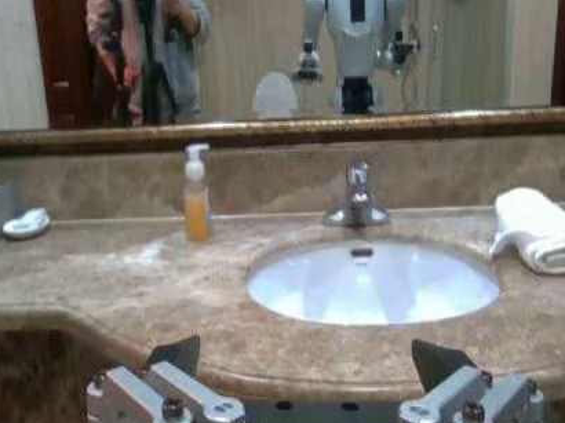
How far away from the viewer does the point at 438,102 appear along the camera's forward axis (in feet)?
7.946

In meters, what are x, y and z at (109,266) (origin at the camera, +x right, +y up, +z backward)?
(-0.304, -0.072, -0.783)

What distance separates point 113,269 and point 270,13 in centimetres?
232.7

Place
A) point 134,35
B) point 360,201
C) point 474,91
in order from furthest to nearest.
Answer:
point 474,91, point 134,35, point 360,201

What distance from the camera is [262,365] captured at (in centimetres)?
52.3

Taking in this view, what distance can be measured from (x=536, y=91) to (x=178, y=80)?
5.091 feet

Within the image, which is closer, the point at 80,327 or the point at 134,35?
the point at 80,327

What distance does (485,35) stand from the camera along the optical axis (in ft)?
7.890

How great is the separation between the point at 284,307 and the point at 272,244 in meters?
0.191

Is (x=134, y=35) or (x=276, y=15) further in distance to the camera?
(x=276, y=15)

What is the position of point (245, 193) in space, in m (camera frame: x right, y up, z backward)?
(-0.078, 0.030, -0.946)

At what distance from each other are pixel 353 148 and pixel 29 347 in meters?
0.639

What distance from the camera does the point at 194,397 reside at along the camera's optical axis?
5.01 inches

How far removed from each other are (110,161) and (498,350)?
78.4cm

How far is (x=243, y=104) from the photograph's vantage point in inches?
105.79

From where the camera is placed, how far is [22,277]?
0.764 m

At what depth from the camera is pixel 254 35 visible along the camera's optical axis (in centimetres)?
287.3

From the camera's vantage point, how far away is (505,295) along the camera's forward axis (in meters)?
0.623

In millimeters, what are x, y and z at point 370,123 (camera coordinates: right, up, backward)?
(177, 135, -899)

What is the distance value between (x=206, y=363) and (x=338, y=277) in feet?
1.065

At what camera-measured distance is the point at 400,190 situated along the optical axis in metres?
0.922

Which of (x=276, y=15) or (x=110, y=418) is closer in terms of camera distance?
(x=110, y=418)

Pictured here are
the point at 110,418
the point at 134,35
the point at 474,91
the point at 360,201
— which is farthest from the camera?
the point at 474,91
